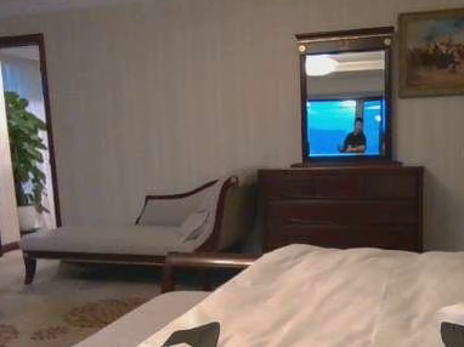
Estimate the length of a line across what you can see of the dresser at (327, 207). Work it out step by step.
Actual span ≈ 111.0 cm
Opposite edges: (260, 207), (422, 207)
Span in pixels = 422 - 260 = 162 px
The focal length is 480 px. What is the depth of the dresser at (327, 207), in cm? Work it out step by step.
Distance from the camera = focal length * actual span / span in pixels = 480 * 111.0 / 162 = 328.9 cm
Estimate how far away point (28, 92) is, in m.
4.56
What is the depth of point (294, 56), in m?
3.68
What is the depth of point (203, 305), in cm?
118.7
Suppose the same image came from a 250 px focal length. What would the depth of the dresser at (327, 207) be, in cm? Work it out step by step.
Distance from the camera = focal length * actual span / span in pixels = 250 * 111.0 / 162 = 171.3 cm
